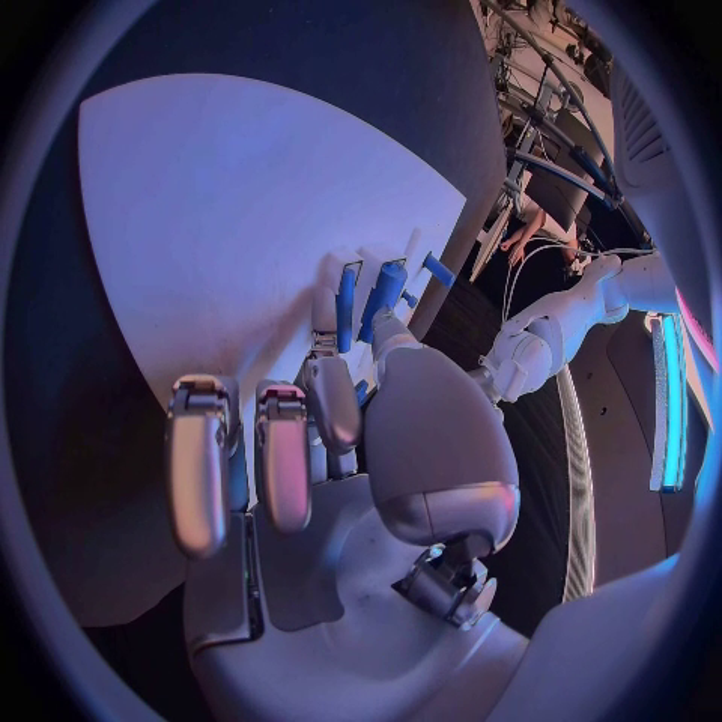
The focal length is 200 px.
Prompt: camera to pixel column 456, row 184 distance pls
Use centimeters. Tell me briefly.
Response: The distance from the camera to pixel column 456, row 184 is 20.5 cm.

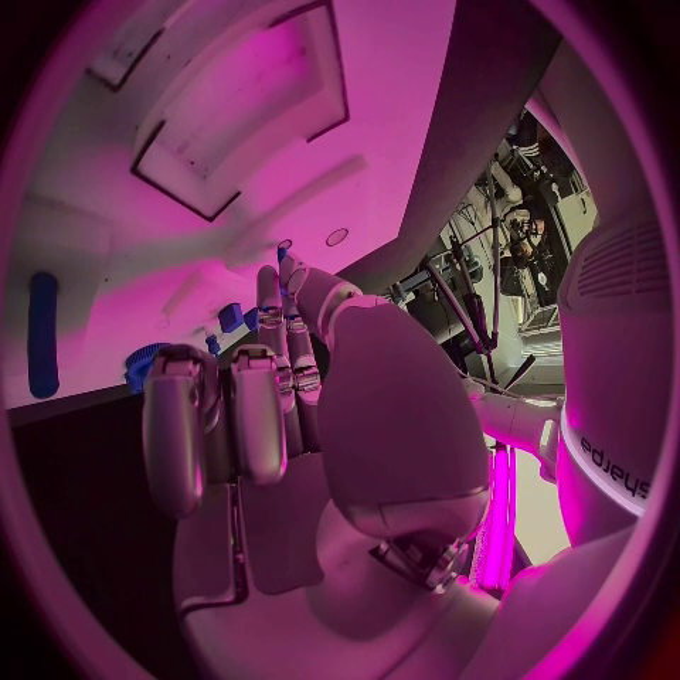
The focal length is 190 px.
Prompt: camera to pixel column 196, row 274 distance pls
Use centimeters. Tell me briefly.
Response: The distance from the camera to pixel column 196, row 274 is 11.2 cm.

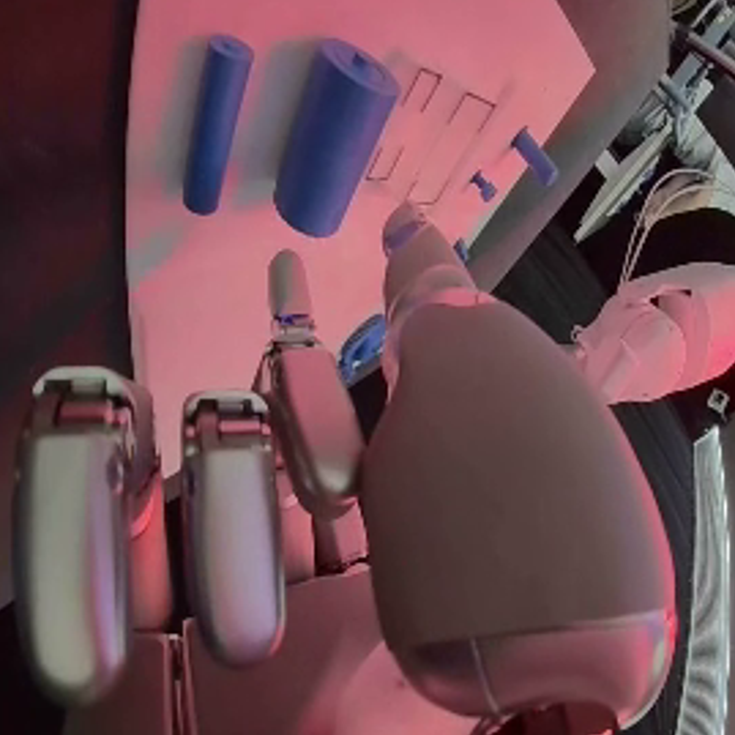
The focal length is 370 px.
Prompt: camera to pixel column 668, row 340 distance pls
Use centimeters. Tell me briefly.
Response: The distance from the camera to pixel column 668, row 340 is 29.5 cm.

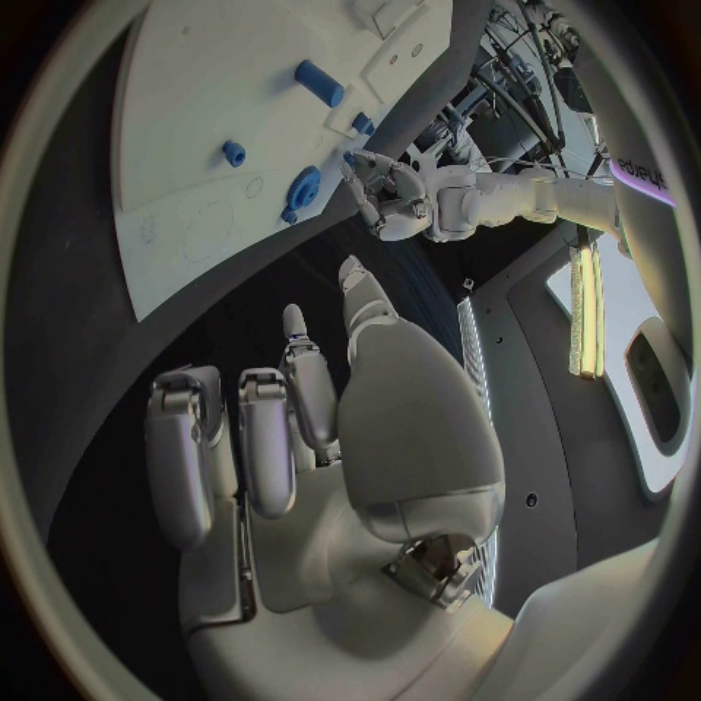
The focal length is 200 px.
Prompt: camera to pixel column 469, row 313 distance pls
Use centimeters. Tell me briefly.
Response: The distance from the camera to pixel column 469, row 313 is 248.8 cm.

